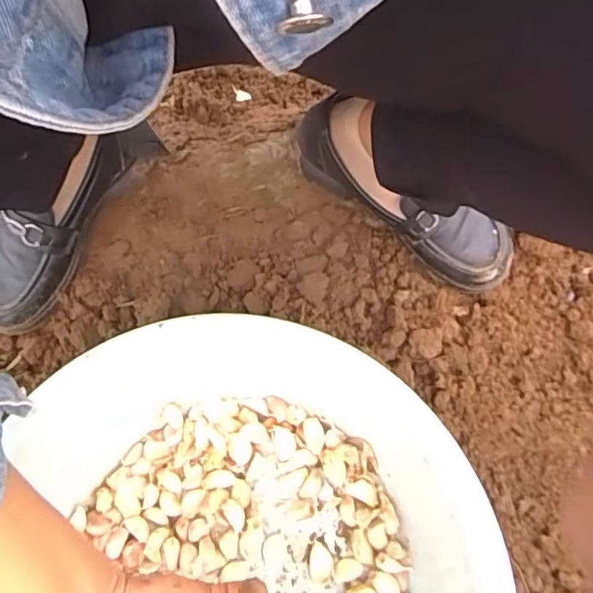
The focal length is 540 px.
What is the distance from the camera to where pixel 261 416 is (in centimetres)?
46.0

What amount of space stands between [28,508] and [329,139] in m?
0.377

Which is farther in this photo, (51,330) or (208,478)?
(51,330)

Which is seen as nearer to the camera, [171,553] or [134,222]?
[171,553]

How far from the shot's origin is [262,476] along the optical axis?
454 millimetres

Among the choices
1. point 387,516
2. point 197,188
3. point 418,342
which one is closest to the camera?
point 387,516

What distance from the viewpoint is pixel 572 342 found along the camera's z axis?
1.797ft

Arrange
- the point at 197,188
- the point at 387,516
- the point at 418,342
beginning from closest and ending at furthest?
1. the point at 387,516
2. the point at 418,342
3. the point at 197,188

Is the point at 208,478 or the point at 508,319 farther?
the point at 508,319

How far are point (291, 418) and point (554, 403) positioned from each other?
25.6 cm

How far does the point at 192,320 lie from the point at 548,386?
358mm

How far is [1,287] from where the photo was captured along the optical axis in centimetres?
51.4

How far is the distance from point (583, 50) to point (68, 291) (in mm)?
480

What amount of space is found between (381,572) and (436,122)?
32.6 cm

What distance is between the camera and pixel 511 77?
0.255m

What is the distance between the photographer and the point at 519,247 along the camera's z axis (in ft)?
1.833

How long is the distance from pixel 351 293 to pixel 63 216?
0.283 m

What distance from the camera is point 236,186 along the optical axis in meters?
0.588

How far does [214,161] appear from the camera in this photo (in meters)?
0.605

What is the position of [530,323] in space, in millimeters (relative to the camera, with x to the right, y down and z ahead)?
(239, 27, 555)

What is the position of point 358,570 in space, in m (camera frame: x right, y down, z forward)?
(0.047, 0.212, 0.419)

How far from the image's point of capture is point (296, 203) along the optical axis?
0.577 meters

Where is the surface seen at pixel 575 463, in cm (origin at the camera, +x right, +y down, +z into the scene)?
(25.3, 15.1, 49.2)
